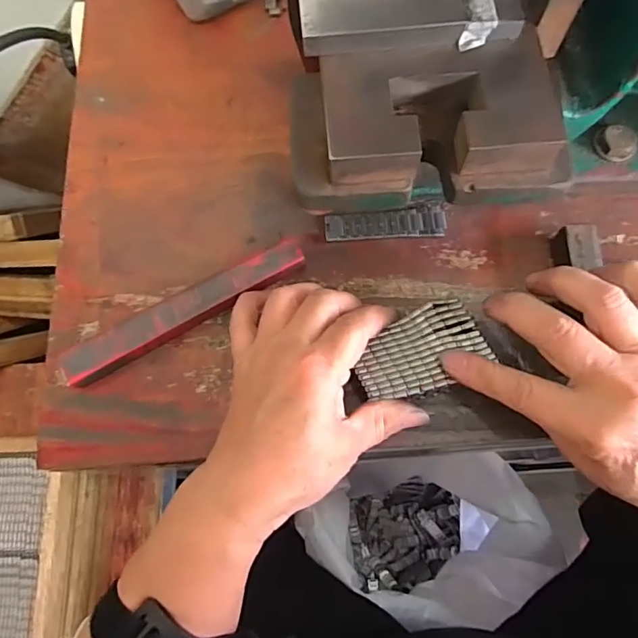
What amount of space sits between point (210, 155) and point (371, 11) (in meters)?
0.152

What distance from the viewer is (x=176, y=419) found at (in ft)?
0.952

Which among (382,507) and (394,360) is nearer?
(394,360)

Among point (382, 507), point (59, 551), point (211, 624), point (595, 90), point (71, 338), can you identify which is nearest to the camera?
point (211, 624)

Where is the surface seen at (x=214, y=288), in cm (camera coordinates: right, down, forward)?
(-6.2, -1.8, 30.0)

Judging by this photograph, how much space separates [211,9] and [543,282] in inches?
12.11

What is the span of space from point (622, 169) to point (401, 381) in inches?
7.49

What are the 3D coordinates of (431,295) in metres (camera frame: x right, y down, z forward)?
(0.068, -0.015, 0.309)

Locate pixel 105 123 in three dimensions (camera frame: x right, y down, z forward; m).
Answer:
(-0.149, -0.137, 0.355)

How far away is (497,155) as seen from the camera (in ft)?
0.733

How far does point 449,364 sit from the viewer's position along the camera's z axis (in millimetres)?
268

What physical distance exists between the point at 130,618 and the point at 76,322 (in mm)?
169

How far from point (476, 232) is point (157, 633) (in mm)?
273

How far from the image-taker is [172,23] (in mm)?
379

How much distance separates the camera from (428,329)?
28.2 centimetres

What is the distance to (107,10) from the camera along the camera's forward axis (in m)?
0.384

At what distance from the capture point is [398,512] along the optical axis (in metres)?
0.902

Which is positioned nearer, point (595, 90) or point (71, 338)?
point (595, 90)

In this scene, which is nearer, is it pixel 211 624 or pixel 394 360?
pixel 211 624

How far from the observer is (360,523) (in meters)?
0.910

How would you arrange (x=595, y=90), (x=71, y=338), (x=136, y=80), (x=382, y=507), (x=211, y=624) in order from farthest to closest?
1. (x=382, y=507)
2. (x=136, y=80)
3. (x=71, y=338)
4. (x=595, y=90)
5. (x=211, y=624)

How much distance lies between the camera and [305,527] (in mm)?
603

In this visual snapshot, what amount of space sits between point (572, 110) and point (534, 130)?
55 mm
